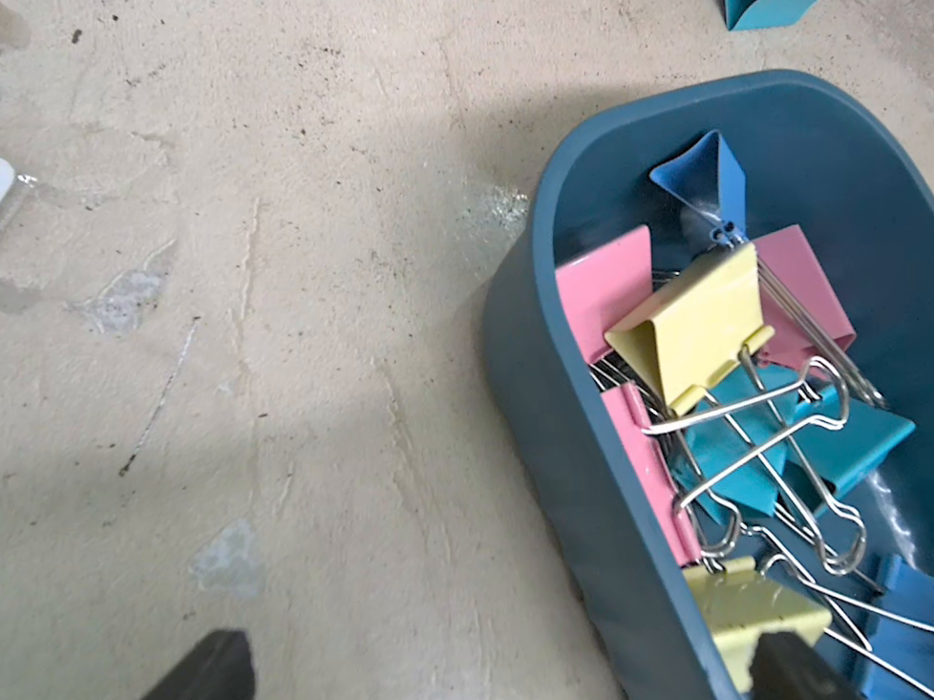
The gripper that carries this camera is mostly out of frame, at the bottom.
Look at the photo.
(1) Is the gripper more to the left than the yellow clips at (700, 329) is?
Options: Yes | No
Solution: Yes
(2) Along the approach axis, how far is the yellow clips at (700, 329) ahead of the jaws?
Options: 10.8 centimetres | 19.5 centimetres | 3.3 centimetres | 6.0 centimetres
Solution: 10.8 centimetres
